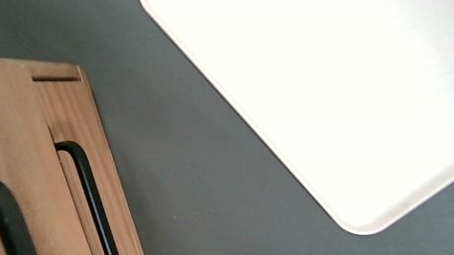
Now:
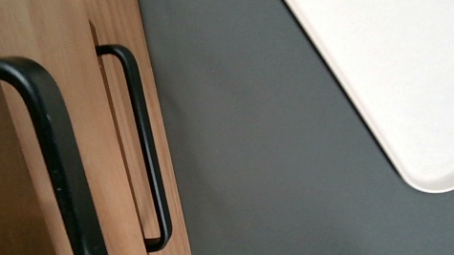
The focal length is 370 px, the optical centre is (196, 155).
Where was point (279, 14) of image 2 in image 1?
[212, 96]
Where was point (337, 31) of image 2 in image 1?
[261, 106]
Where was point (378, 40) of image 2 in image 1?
[295, 110]
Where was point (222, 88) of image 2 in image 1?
[172, 161]
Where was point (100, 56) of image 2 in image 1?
[58, 153]
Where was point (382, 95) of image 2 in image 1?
[308, 155]
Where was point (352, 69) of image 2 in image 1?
[279, 136]
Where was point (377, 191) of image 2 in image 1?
[320, 239]
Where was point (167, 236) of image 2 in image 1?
out of view
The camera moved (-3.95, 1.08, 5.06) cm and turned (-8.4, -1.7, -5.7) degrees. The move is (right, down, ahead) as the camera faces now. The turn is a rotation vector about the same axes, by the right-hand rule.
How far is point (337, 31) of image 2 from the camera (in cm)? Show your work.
Same point in image 1: (261, 106)
Lens distortion: small
Corrected for the turn = (261, 106) rotated by (8.4, 1.7, 5.7) degrees = (282, 57)
Parallax in x = 282 − 337 = -55 px
Pixels from centre = 282 − 196 = 86 px
Depth = (focal length × move right − pixels from centre × move ahead) ÷ parallax = (370 × (-3.95) − 86 × 5.06) ÷ (-55) = (-1461.5 − 435.16) ÷ (-55) = -1896.66 ÷ (-55) = 34.5 cm
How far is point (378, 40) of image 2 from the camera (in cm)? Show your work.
Same point in image 1: (295, 110)
Lens distortion: small
Corrected for the turn = (295, 110) rotated by (8.4, 1.7, 5.7) degrees = (317, 64)
Parallax in x = 317 − 378 = -61 px
Pixels from centre = 317 − 196 = 121 px
Depth = (focal length × move right − pixels from centre × move ahead) ÷ parallax = (370 × (-3.95) − 121 × 5.06) ÷ (-61) = (-1461.5 − 612.26) ÷ (-61) = -2073.76 ÷ (-61) = 34.0 cm
